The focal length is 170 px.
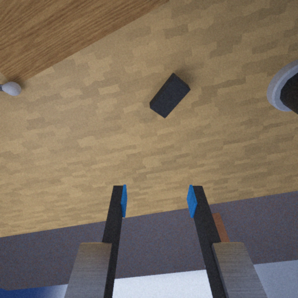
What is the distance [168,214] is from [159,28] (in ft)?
7.49

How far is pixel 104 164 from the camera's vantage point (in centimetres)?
44.0

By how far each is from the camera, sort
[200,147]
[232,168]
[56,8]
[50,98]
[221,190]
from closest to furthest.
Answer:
[56,8] → [50,98] → [200,147] → [232,168] → [221,190]

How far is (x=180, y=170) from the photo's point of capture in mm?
457

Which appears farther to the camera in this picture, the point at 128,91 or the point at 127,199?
the point at 127,199

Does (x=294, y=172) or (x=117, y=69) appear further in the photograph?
(x=294, y=172)

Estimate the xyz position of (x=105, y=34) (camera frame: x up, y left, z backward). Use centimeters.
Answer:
(17.7, 6.8, -27.0)

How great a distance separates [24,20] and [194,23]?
0.25 metres

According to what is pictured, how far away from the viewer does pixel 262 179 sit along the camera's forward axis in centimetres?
48.5

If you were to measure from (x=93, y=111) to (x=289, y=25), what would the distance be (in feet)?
1.17

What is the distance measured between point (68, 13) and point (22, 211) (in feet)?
1.89

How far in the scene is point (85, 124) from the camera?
0.37 meters

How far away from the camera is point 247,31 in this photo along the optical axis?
27.1 cm

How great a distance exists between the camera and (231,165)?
17.70 inches

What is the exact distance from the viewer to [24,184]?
1.576ft

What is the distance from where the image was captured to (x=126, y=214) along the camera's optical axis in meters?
0.58

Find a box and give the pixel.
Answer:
[169, 96]

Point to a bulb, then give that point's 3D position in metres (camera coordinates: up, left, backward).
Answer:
[11,88], at (0.103, 0.234, -0.297)

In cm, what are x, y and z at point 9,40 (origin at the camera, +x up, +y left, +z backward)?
(16.9, 21.8, -27.3)
